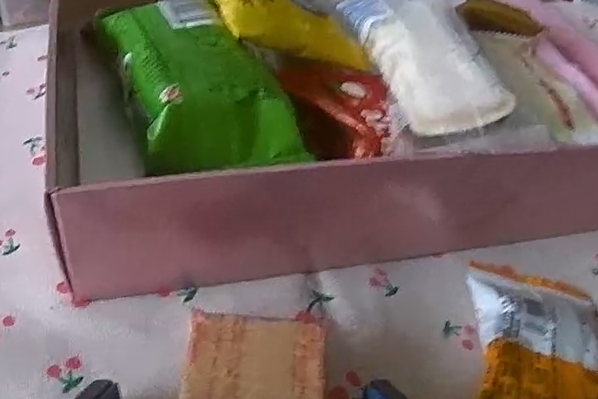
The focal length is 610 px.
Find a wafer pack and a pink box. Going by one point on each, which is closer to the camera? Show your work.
Wafer pack: at (251, 393), depth: about 14.5 cm
Pink box: at (370, 219), depth: about 18.6 cm
Depths: 14.5 < 18.6
Closer to the camera: wafer pack
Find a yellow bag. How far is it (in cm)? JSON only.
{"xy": [271, 9], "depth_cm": 21.3}
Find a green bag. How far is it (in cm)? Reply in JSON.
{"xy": [197, 95], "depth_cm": 19.0}
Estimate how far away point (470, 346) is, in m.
0.183
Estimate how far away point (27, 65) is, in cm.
28.7
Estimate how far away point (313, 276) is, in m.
0.197
